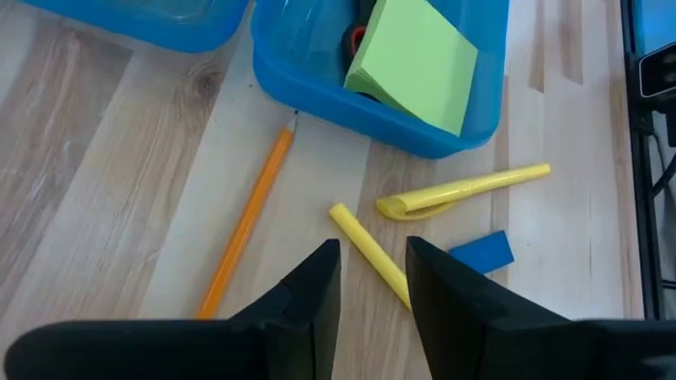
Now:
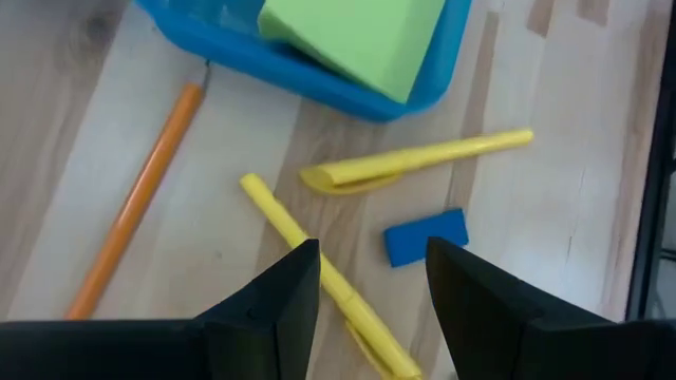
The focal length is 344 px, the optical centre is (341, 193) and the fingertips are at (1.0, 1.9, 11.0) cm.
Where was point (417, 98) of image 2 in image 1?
[467, 137]
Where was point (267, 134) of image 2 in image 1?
[345, 172]
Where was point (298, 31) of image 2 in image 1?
[380, 84]
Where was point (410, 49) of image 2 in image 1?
[455, 100]
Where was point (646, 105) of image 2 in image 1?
[624, 142]
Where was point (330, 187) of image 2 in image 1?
[403, 214]
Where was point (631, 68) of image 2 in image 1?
[607, 115]
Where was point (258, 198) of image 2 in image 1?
[344, 224]
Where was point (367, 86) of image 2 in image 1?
[428, 128]
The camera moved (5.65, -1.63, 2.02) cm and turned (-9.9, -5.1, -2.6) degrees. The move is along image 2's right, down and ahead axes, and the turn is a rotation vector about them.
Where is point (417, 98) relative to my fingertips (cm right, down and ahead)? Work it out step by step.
In image 1: (467, 137)
Lens distortion: small
Corrected for the turn = (467, 137) rotated by (9.9, 5.1, 2.6) degrees = (514, 77)
Parallax in x = 514 − 417 = 97 px
Pixels from centre = 514 − 341 = 173 px
Depth = (focal length × move right − pixels from centre × move ahead) / parallax = (344 × 5.65 − 173 × 2.02) / 97 = (1943.6 − 349.46) / 97 = 1594.14 / 97 = 16.4 cm
Right of the camera = (x − centre x) × depth / focal length = (417 − 341) × 16.4 / 344 = 3.6 cm
Down from the camera = (y − centre y) × depth / focal length = (98 − 193) × 16.4 / 344 = -4.5 cm
Offset = (right, down, depth) − fingertips = (3.6, -4.5, 16.4) − (1.0, 1.9, 11.0) = (2.6, -6.4, 5.4) cm
Between the fingers? no
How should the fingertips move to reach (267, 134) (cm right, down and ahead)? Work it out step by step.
In image 1: (345, 172)
Lens distortion: small
Corrected for the turn = (345, 172) rotated by (9.9, 5.1, 2.6) degrees = (379, 112)
Parallax in x = 379 − 267 = 112 px
Pixels from centre = 379 − 341 = 38 px
Depth = (focal length × move right − pixels from centre × move ahead) / parallax = (344 × 5.65 − 38 × 2.02) / 112 = (1943.6 − 76.76) / 112 = 1866.84 / 112 = 16.7 cm
Right of the camera = (x − centre x) × depth / focal length = (267 − 341) × 16.7 / 344 = -3.6 cm
Down from the camera = (y − centre y) × depth / focal length = (134 − 193) × 16.7 / 344 = -2.9 cm
Offset = (right, down, depth) − fingertips = (-3.6, -2.9, 16.7) − (1.0, 1.9, 11.0) = (-4.6, -4.8, 5.7) cm
Between the fingers? no
